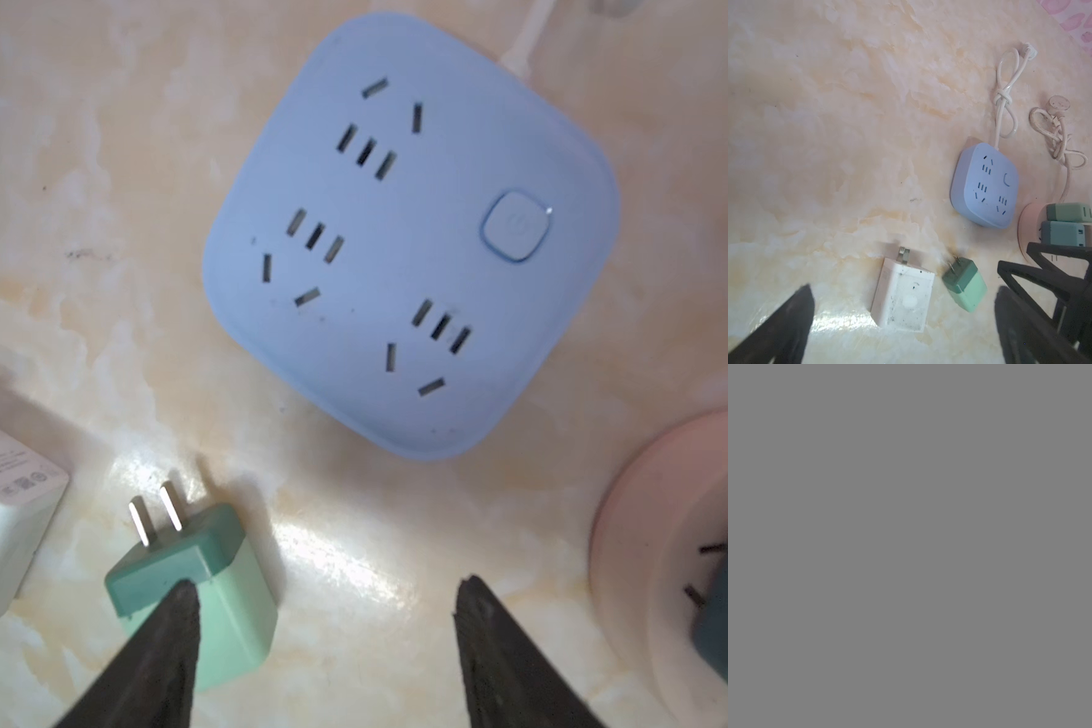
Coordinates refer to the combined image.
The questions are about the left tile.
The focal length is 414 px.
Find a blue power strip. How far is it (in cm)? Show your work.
Pixel: (409, 240)
Edges: (257, 138), (561, 335)
Span in the image = √((561 - 257)² + (335 - 138)²) = 362 px
Actual span ≈ 9.8 cm
Depth = focal length × actual span / span in the image = 414 × 9.8 / 362 = 11.2 cm
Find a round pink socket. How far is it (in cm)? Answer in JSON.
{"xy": [644, 541], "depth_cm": 12.2}
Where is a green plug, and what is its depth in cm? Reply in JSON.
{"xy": [235, 620], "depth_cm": 12.7}
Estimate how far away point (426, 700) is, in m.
0.151
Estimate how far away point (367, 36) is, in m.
0.111
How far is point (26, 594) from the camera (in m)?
0.161
